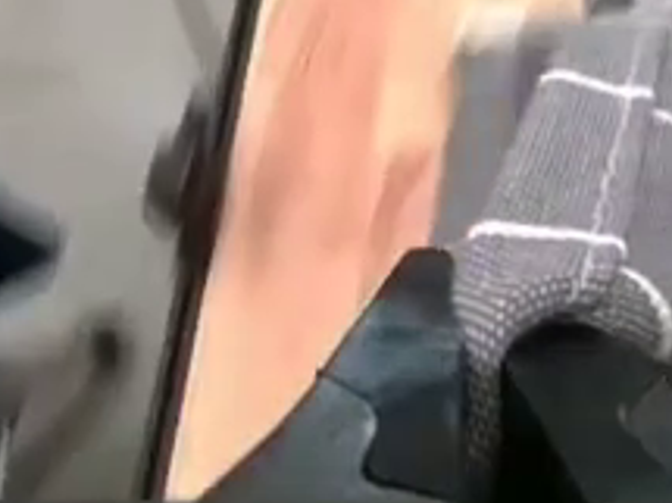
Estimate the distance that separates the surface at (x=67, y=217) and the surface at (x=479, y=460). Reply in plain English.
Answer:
Close to 1.559 m.
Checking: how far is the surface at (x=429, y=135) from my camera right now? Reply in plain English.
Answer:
The depth is 0.620 m.
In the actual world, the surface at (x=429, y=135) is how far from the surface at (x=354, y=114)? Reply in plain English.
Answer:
Approximately 0.055 m.
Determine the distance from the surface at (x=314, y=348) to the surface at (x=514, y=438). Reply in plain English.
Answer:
approx 0.502 m
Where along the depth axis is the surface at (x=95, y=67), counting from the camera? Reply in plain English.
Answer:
It's roughly 1.713 m from the lens.
